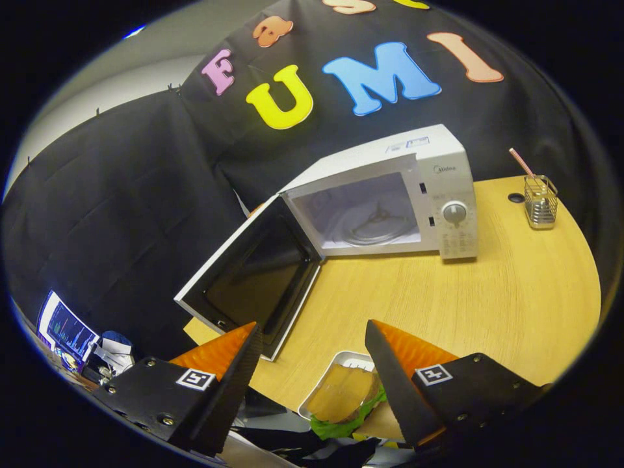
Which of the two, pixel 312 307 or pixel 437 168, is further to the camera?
pixel 312 307

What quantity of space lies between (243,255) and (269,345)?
0.673 ft

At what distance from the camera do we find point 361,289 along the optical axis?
432 millimetres

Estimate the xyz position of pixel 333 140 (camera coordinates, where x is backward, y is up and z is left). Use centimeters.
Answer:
(-78.0, 43.2, -8.7)

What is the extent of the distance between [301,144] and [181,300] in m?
0.838

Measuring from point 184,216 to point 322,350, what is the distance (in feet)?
3.311

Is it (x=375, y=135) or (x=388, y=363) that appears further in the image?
(x=375, y=135)

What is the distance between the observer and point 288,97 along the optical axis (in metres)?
0.718

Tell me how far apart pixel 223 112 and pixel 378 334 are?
1.232m

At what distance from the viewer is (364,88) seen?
570 millimetres

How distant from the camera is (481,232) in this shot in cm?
36.8

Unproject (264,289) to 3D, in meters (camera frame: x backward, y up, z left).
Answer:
(-0.384, -0.120, 0.091)

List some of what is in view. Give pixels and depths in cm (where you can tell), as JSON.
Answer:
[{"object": "wooden table", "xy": [495, 292]}, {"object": "sandwich", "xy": [342, 393]}, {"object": "white tray", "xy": [339, 361], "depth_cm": 27.4}, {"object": "glass turntable", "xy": [375, 227]}, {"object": "lit screen", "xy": [65, 330]}, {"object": "small wire holder", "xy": [540, 203]}]

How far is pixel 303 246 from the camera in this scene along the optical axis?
20.90 inches

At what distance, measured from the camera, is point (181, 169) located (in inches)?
38.03

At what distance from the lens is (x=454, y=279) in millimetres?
322

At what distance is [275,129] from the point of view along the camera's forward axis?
850mm

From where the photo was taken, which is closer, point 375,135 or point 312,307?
point 312,307
